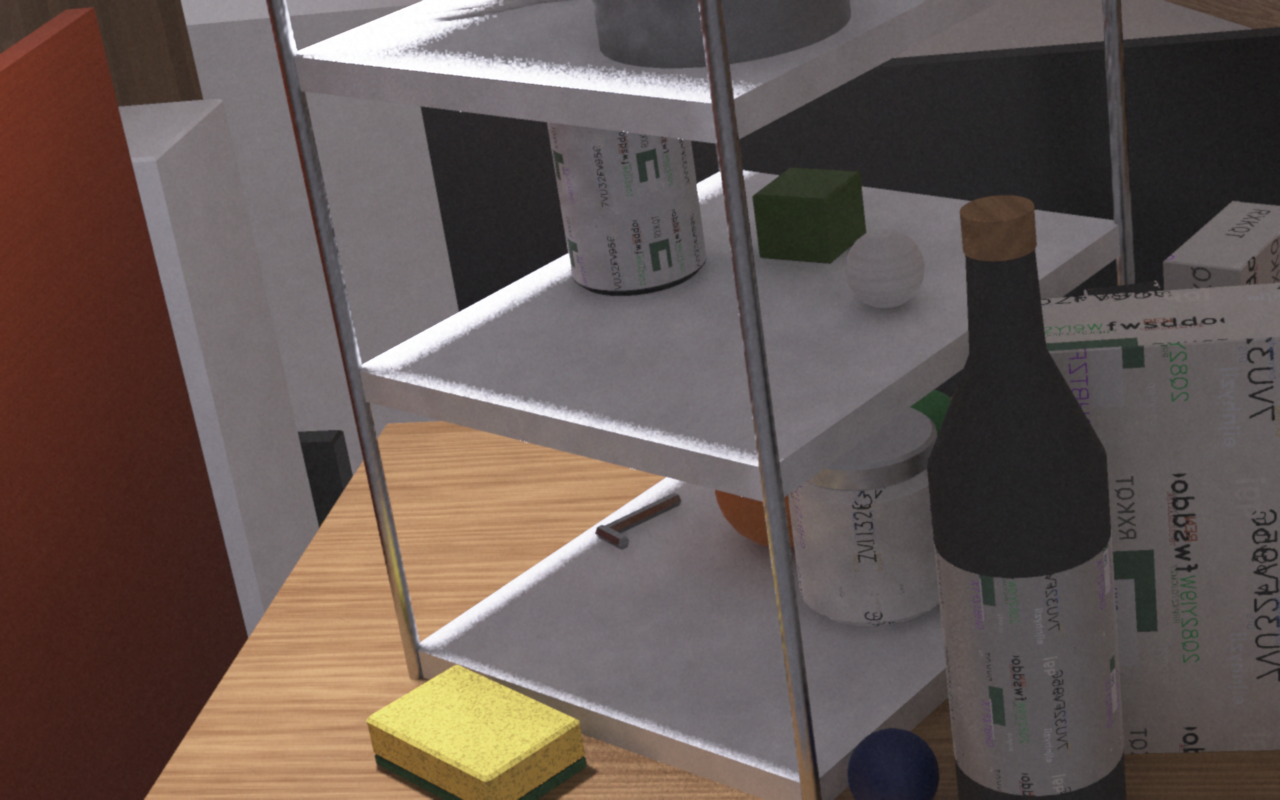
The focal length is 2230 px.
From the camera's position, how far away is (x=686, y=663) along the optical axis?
45.82 inches

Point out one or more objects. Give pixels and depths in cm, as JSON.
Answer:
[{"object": "can", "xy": [627, 209], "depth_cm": 116.4}, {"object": "jar", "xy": [870, 529], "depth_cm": 114.0}]

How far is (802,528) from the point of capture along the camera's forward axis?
1.165m

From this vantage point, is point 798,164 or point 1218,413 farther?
point 798,164

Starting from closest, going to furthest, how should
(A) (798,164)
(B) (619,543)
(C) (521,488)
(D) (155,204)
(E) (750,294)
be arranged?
1. (E) (750,294)
2. (B) (619,543)
3. (C) (521,488)
4. (A) (798,164)
5. (D) (155,204)

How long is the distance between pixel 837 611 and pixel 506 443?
37.6cm

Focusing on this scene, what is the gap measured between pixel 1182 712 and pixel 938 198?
344mm

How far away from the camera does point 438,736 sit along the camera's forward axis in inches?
43.78

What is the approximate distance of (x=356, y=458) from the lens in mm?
3350

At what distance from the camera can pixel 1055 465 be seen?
3.017 feet

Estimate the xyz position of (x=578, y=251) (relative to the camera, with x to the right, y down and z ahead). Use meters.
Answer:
(-0.033, -0.079, 1.189)

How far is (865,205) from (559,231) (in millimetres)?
477

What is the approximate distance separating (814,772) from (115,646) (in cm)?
58.4

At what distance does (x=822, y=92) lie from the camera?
962 millimetres

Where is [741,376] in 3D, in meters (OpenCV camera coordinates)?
(0.049, -0.011, 1.074)

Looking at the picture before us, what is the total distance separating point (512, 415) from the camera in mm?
1080

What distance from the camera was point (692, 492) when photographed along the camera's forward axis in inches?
52.79

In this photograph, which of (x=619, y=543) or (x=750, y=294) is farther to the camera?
(x=619, y=543)
